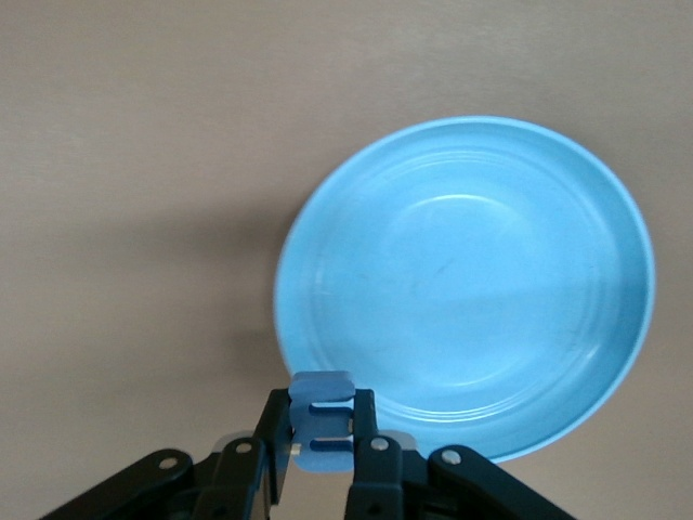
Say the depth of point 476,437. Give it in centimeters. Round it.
25
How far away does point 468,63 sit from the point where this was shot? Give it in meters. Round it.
0.21
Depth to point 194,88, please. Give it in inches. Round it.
8
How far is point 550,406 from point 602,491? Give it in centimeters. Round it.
9
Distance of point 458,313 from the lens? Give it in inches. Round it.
9
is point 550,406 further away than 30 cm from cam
No.
